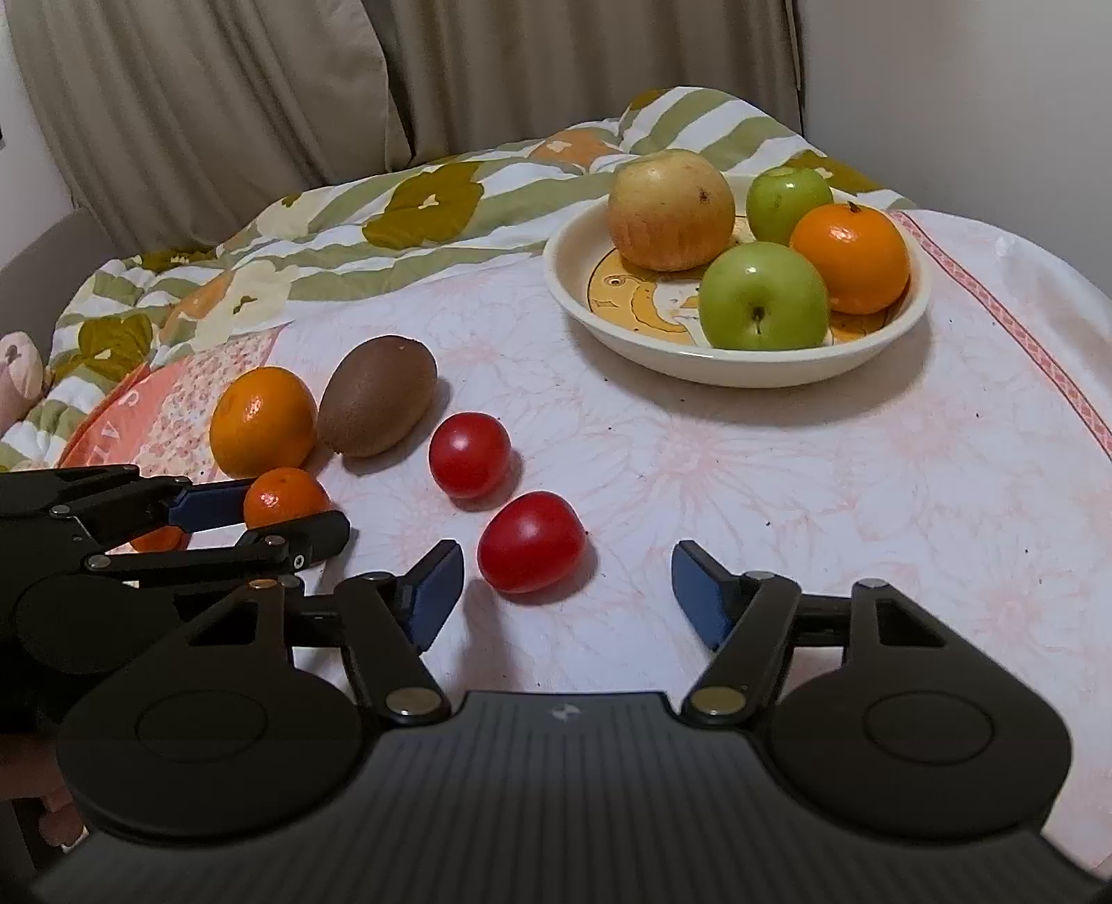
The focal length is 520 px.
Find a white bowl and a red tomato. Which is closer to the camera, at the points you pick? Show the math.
White bowl: pixel (573, 252), depth ~ 27.7 cm
Red tomato: pixel (534, 541), depth ~ 15.7 cm
Compare the depths: 15.7 < 27.7
Answer: red tomato
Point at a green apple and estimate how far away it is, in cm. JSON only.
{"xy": [762, 296], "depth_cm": 18.0}
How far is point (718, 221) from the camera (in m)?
0.247
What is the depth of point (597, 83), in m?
1.116
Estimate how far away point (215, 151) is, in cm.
103.8
